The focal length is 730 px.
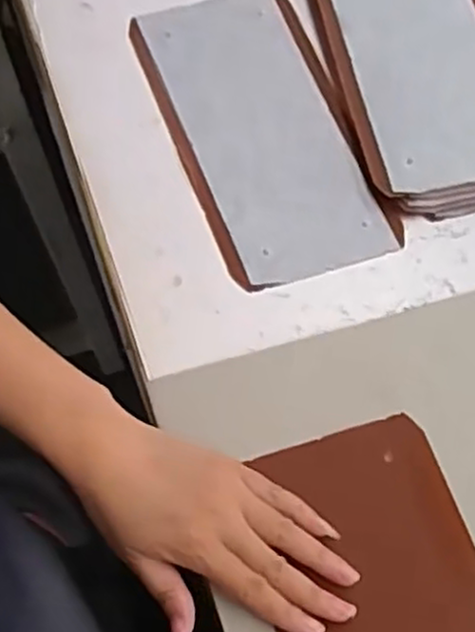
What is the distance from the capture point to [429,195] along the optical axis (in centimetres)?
53.7

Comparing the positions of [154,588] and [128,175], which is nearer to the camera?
[154,588]

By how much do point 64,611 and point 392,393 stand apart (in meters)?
0.242

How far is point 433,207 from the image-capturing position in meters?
0.538

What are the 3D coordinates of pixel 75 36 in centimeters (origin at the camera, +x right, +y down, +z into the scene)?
(-11.7, -19.8, 61.9)

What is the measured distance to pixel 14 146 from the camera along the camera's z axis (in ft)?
2.663

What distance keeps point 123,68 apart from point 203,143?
91 millimetres

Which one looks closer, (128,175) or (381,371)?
(381,371)

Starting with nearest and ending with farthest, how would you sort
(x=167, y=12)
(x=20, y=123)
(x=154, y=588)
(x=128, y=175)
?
1. (x=154, y=588)
2. (x=128, y=175)
3. (x=167, y=12)
4. (x=20, y=123)

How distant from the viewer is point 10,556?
376mm

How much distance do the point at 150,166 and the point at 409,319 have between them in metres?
0.211

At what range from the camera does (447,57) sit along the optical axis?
600mm

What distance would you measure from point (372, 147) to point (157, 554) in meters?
0.333

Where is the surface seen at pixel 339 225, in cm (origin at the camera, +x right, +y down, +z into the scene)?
(7.3, -5.9, 53.6)

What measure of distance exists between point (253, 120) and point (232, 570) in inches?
13.39

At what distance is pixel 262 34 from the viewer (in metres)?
0.625

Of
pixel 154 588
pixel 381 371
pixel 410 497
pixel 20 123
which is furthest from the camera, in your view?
pixel 20 123

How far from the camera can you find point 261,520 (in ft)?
1.338

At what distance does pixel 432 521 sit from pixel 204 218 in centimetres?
25.9

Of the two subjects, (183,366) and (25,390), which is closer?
(25,390)

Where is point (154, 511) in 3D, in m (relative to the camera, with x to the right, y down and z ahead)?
(-0.046, 0.107, 0.391)

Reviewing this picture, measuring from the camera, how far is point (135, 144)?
0.567 metres

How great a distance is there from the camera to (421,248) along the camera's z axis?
20.81 inches
